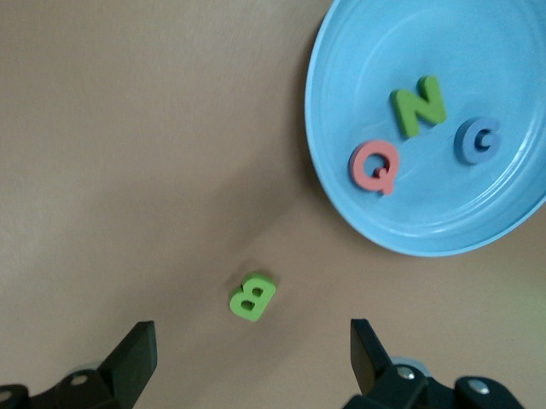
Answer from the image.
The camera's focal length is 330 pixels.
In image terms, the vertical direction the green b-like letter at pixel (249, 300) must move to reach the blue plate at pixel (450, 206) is up.
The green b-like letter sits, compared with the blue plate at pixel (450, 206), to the left in the photo.
